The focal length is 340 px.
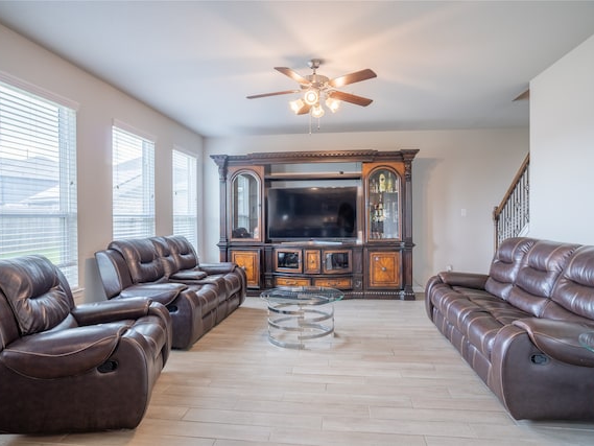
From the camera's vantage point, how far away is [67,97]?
10.4 feet

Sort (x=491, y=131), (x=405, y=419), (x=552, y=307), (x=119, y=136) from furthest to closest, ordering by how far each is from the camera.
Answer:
(x=491, y=131) → (x=119, y=136) → (x=552, y=307) → (x=405, y=419)

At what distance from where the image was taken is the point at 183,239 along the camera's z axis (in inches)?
185

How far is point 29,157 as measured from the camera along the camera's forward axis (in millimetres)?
2823

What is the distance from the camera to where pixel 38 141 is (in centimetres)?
290

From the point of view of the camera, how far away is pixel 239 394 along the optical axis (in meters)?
2.37

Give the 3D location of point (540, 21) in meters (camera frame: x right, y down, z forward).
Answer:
(1.85, -1.53, 2.55)

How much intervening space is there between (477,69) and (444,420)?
10.4 feet

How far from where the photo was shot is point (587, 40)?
285 centimetres

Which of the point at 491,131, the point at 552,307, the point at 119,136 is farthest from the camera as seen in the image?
the point at 491,131

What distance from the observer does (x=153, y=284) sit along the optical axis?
11.2ft

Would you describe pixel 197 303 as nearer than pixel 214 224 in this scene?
Yes

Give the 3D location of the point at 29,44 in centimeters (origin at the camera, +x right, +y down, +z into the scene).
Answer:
(-218, -146, 281)

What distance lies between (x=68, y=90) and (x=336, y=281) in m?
4.04

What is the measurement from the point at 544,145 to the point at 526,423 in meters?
2.82

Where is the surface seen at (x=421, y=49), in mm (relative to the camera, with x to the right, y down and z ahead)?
(1087, -1516, 2958)

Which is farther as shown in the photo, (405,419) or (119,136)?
(119,136)

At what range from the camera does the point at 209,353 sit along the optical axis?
3.08 metres

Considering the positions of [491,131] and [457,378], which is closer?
[457,378]

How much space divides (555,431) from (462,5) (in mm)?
2753

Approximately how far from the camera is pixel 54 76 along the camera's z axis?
10.00 ft

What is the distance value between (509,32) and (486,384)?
8.86 ft

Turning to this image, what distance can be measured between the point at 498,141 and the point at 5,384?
21.6ft
